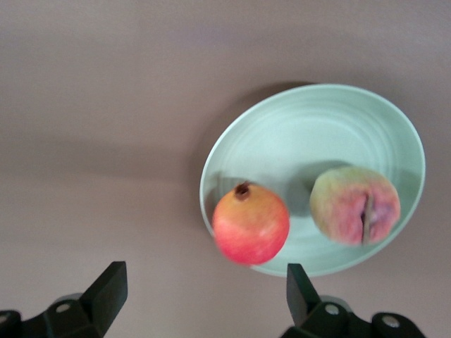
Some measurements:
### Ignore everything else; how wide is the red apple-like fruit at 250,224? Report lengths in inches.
Looks like 2.8 inches.

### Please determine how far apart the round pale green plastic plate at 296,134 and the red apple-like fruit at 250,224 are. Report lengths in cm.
Straight line: 10.4 centimeters.

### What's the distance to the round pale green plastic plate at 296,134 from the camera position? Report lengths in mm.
Depth: 275 millimeters.

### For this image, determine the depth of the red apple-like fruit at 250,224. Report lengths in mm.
I'd estimate 233 millimeters.

